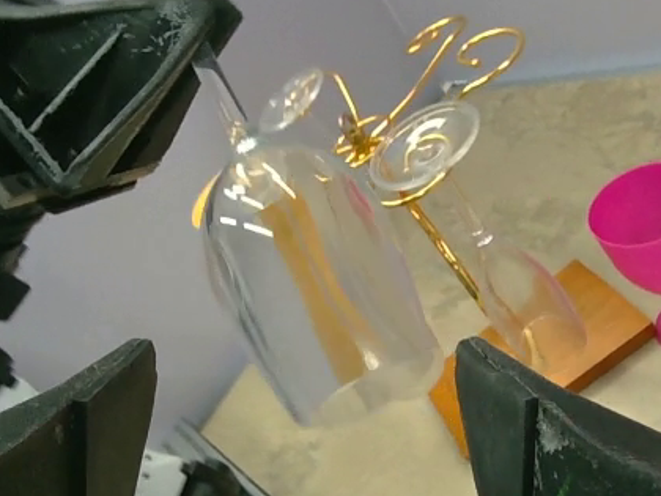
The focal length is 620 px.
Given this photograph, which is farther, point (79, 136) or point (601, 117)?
point (601, 117)

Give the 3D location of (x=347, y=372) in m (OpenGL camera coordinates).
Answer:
(0.005, -0.042, -0.207)

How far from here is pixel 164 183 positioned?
34.92 inches

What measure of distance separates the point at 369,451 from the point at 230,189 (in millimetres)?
546

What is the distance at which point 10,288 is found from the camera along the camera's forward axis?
12.25 inches

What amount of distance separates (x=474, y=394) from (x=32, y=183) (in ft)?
0.569

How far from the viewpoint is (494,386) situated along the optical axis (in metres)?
0.118

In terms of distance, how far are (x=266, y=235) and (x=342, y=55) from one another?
87.7cm

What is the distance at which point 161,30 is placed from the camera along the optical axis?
0.204 meters

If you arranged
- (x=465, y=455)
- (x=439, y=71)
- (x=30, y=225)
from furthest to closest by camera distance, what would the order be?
1. (x=439, y=71)
2. (x=465, y=455)
3. (x=30, y=225)

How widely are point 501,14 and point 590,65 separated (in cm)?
15.0

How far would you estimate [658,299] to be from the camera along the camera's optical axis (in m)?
0.595

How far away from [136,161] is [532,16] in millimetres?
809

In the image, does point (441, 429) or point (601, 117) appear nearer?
point (441, 429)

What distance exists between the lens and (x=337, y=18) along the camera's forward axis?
1014 mm

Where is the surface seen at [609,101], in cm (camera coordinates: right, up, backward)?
(36.3, 18.9, -82.4)

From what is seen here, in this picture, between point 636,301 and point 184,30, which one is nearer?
point 184,30

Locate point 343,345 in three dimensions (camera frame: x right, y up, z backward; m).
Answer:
(0.004, -0.033, -0.207)

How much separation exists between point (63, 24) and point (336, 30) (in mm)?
851

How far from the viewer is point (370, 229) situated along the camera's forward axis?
8.34 inches

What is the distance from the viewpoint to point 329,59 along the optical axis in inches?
39.92

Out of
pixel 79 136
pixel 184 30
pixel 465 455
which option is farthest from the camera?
pixel 465 455

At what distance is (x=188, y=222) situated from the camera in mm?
913
